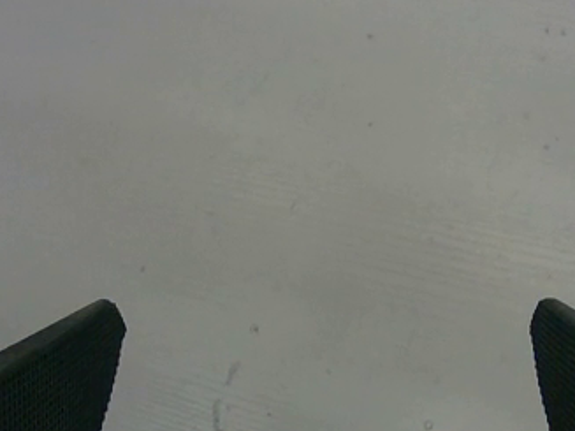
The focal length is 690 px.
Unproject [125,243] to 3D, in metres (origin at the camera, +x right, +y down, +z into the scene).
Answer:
(-0.078, 0.014, 0.341)

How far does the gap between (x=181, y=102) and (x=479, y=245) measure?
16.1cm

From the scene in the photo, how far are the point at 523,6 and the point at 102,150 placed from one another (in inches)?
8.67

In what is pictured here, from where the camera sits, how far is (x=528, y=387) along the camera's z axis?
30.6cm

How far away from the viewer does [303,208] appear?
0.332 m

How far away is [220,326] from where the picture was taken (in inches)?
12.95

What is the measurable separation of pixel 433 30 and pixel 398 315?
0.464ft

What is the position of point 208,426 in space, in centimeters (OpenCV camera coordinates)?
(-3.7, 9.9, 32.2)

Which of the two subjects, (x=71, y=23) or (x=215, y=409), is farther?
(x=71, y=23)

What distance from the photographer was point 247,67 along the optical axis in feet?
1.138

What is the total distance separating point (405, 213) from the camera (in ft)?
1.068

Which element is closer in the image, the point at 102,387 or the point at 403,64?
the point at 102,387

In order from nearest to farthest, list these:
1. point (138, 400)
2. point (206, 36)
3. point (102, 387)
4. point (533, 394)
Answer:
point (102, 387), point (533, 394), point (138, 400), point (206, 36)

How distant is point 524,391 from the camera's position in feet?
1.002

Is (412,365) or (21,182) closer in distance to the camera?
(412,365)

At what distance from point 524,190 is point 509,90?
5.0 cm

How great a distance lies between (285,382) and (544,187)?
0.154 m

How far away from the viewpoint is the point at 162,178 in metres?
0.344

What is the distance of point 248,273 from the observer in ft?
1.086

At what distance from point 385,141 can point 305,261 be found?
2.75 inches

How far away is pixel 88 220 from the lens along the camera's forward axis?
0.346 meters

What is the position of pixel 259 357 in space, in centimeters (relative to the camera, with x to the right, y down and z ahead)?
(-1.3, 6.7, 32.4)

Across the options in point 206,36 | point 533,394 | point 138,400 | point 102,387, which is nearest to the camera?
point 102,387
